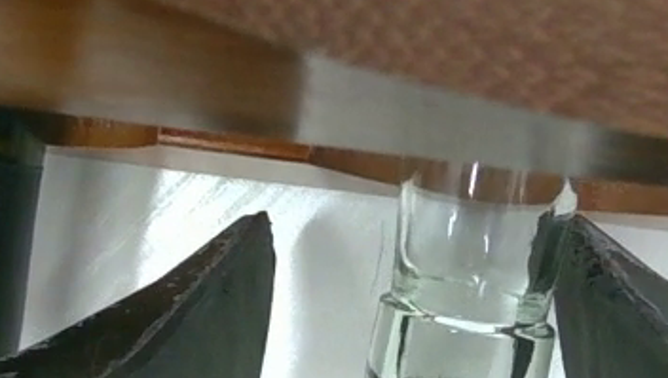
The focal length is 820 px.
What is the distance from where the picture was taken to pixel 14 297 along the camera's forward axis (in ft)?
0.463

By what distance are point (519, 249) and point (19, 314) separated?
0.273 ft

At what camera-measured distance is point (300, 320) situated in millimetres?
174

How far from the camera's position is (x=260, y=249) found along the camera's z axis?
13.5cm

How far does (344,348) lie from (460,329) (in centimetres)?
4.9

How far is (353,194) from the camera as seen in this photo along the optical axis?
171mm

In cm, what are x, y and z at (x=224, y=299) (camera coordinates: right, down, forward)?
(-1.4, 1.5, 11.4)

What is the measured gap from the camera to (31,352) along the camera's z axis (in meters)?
0.090

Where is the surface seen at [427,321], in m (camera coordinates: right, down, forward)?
(0.015, 0.020, 0.128)

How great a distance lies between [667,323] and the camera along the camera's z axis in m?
0.089

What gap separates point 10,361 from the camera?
0.088 metres

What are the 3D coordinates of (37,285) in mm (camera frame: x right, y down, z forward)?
(-61, 20, 179)

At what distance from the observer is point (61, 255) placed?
0.586ft

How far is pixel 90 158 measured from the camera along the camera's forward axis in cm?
17.7
